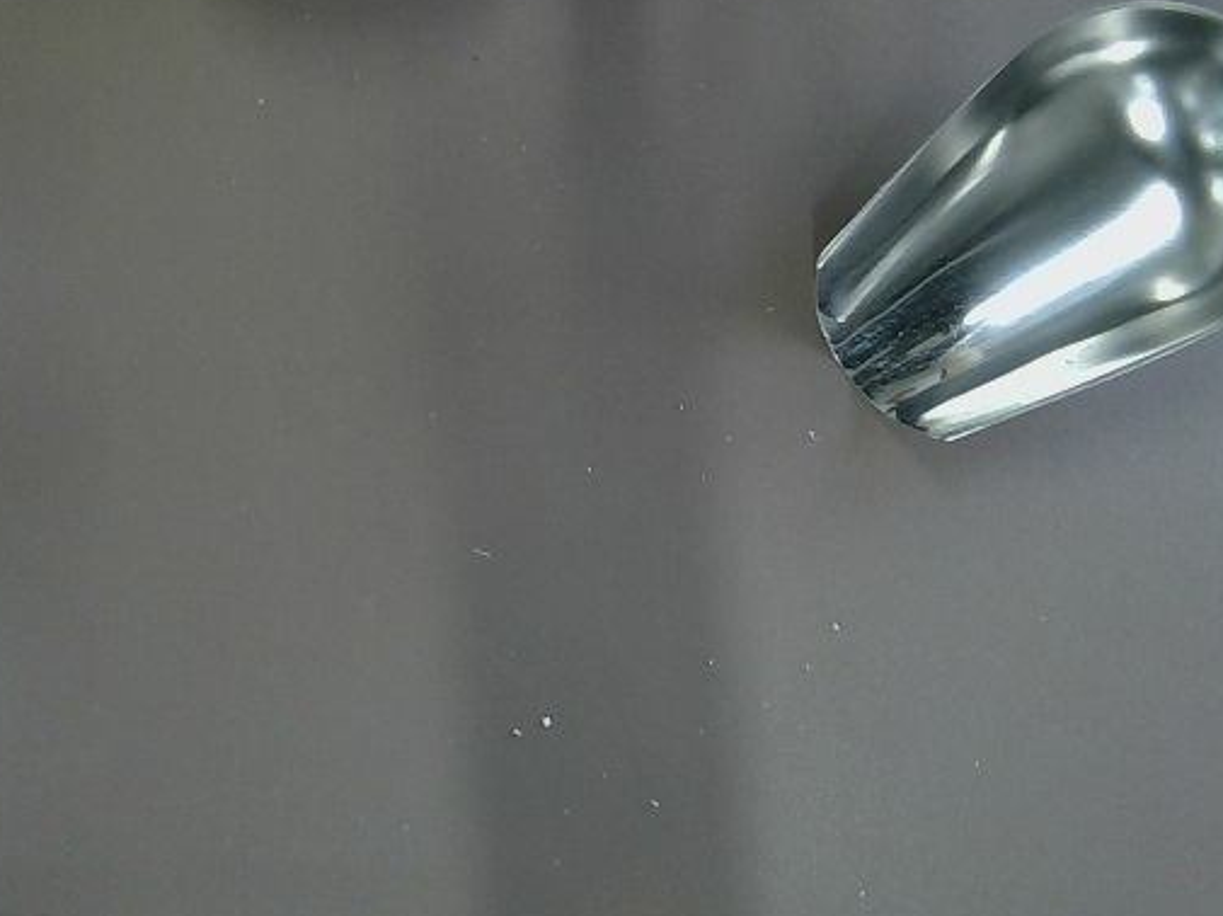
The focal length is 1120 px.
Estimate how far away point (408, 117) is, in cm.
38.5
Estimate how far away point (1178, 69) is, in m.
0.323
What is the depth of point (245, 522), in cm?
39.1
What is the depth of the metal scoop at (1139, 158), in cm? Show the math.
True size ≈ 10.0 cm
Endpoints: (1077, 19), (1217, 331)
Apparent size = √((1217 - 1077)² + (331 - 19)²) = 342 px
Distance = focal length × true size / apparent size = 1120 × 10.0 / 342 = 32.7 cm
